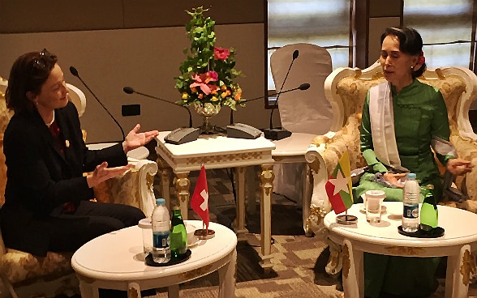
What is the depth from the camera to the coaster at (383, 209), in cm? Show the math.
Edge pixels: (359, 210), (386, 211)
True span across the line of sight ≈ 11.3 cm
Span in pixels = √((386 − 359)² + (211 − 210)²) = 27 px
Focal length ≈ 630 px
Distance from the camera = focal length × true span / span in pixels = 630 × 11.3 / 27 = 263.7 cm
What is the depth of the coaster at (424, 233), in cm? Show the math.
Edge pixels: (398, 231), (444, 232)
True span across the line of sight ≈ 16.8 cm
Span in pixels = √((444 − 398)² + (232 − 231)²) = 46 px
Distance from the camera = focal length × true span / span in pixels = 630 × 16.8 / 46 = 230.1 cm
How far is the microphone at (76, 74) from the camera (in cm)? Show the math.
Edge pixels: (70, 66), (125, 136)
True span across the line of sight ≈ 42.3 cm
Span in pixels = √((125 − 70)² + (136 − 66)²) = 89 px
Distance from the camera = focal length × true span / span in pixels = 630 × 42.3 / 89 = 299.4 cm
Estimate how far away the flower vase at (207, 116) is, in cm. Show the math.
Edge pixels: (208, 102), (208, 134)
True span across the line of sight ≈ 15.8 cm
Span in pixels = 134 − 102 = 32 px
Distance from the camera = focal length × true span / span in pixels = 630 × 15.8 / 32 = 311.1 cm
